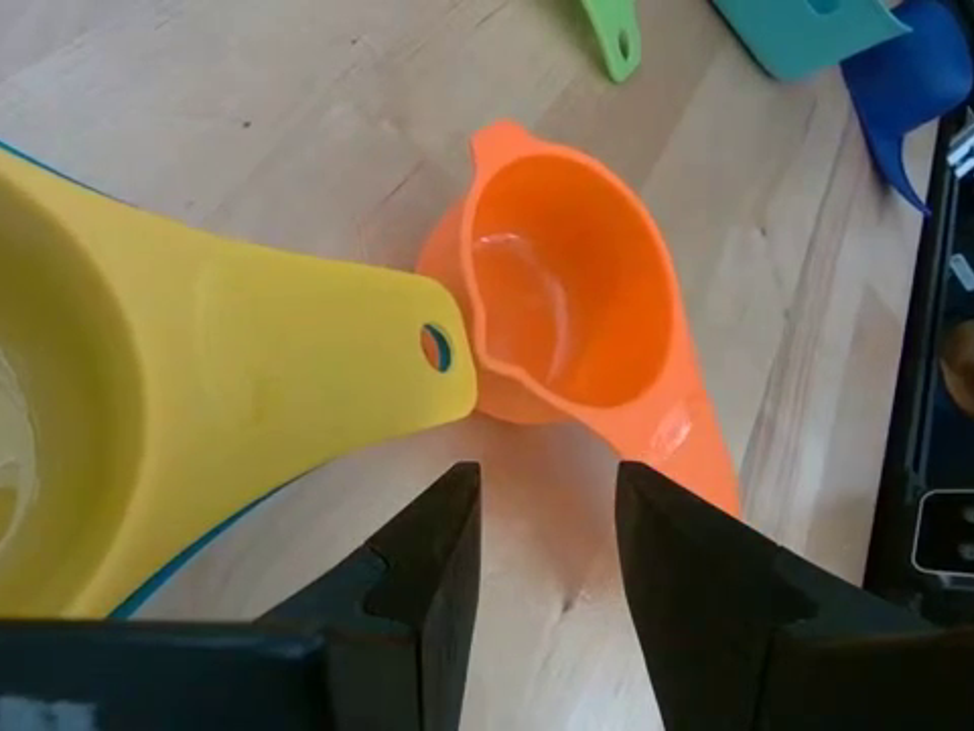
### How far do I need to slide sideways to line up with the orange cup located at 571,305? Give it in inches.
right: 0.6

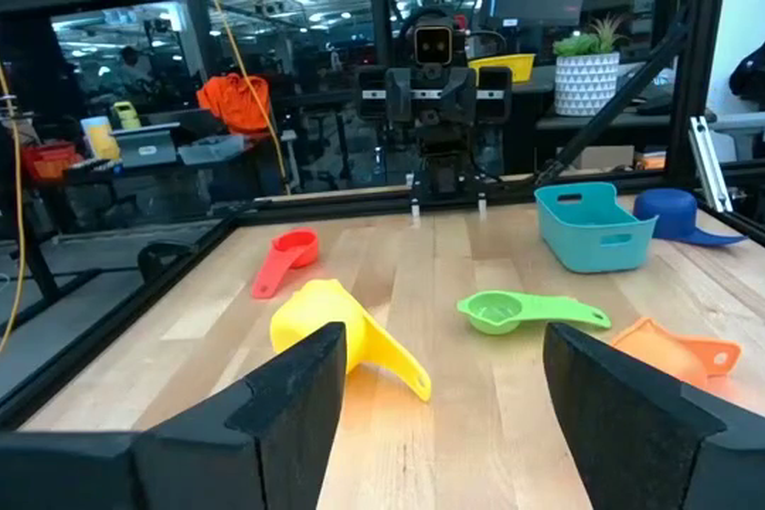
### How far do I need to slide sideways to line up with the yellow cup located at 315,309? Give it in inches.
left: 3.0

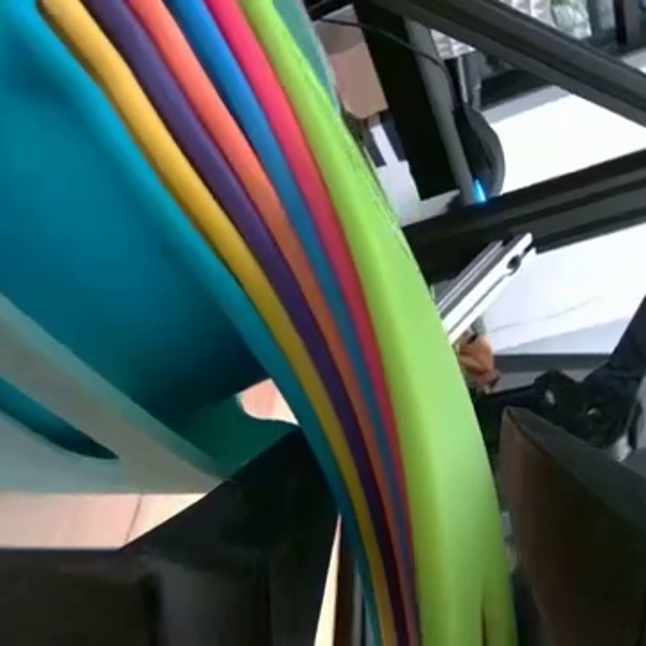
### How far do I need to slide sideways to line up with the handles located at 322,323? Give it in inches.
left: 0.6

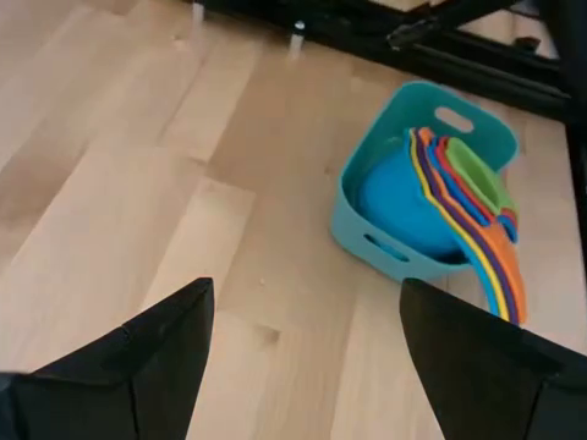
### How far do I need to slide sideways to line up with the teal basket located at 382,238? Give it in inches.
right: 2.6

